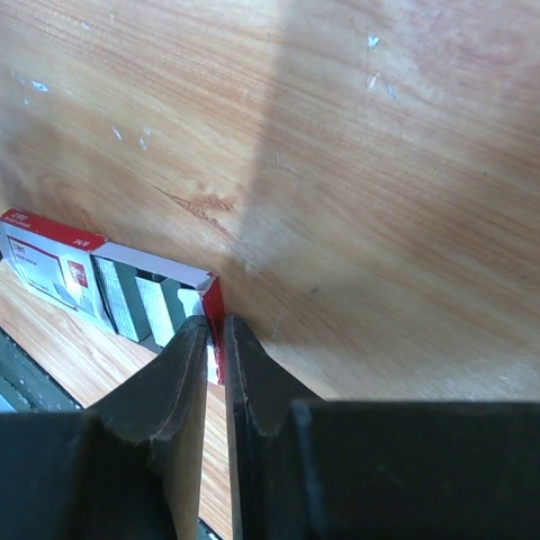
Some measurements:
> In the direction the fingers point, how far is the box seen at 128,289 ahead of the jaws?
0.019 metres.
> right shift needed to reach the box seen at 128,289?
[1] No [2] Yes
1
